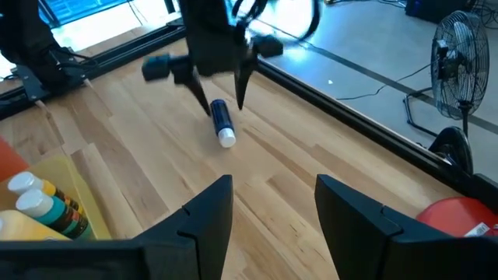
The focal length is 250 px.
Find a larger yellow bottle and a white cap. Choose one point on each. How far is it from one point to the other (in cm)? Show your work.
Larger yellow bottle: at (21, 229), depth ≈ 22.7 cm
White cap: at (35, 202), depth ≈ 28.1 cm
Offset across the image ≈ 3.6 cm
Depth offset = 28.1 − 22.7 = 5.4 cm
Total distance = √(offset across the image² + depth offset²) = √(3.6² + 5.4²) = 6.5 cm
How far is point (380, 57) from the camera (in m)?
2.024
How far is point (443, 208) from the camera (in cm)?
31.2
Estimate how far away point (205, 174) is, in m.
0.408
